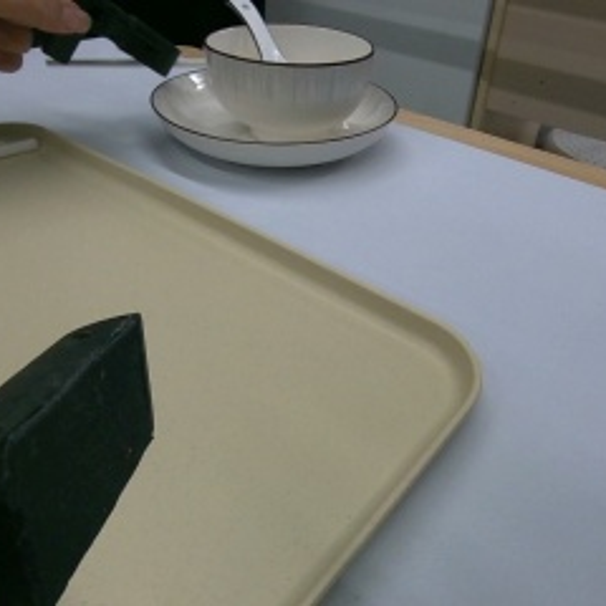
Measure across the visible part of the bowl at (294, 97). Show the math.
Real size ≈ 10.3 cm
Edges: (210, 83), (367, 83)
Size in pixels = 367 - 210 = 157 px
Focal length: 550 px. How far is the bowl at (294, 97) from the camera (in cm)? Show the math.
Distance = focal length * real size / size in pixels = 550 * 10.3 / 157 = 36.1 cm
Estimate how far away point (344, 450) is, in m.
0.19
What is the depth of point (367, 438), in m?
0.20
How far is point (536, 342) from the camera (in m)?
0.25
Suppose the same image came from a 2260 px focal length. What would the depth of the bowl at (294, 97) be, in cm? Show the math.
Distance = focal length * real size / size in pixels = 2260 * 10.3 / 157 = 148.3 cm
